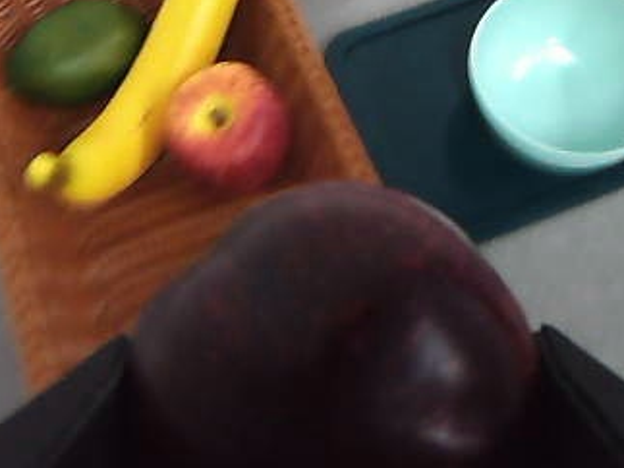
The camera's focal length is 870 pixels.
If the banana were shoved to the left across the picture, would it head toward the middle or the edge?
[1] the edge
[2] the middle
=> 1
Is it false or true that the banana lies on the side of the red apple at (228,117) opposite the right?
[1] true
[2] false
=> 1
